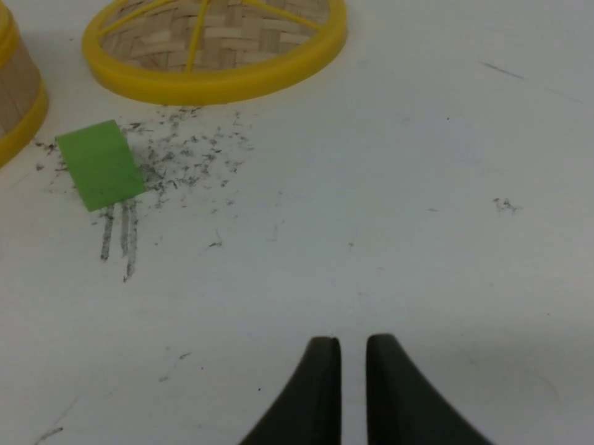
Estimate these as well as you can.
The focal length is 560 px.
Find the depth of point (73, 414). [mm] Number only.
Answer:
240
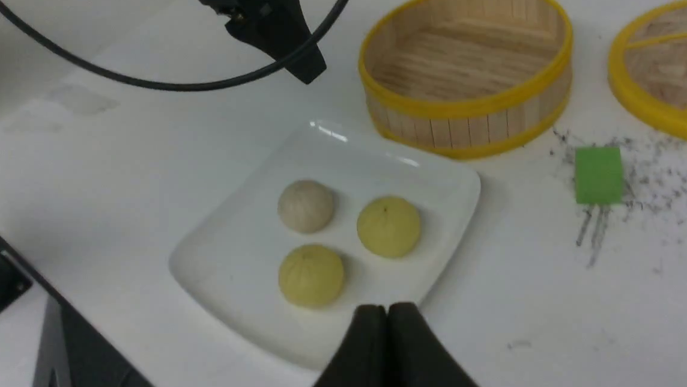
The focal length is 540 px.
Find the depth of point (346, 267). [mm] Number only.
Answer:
474
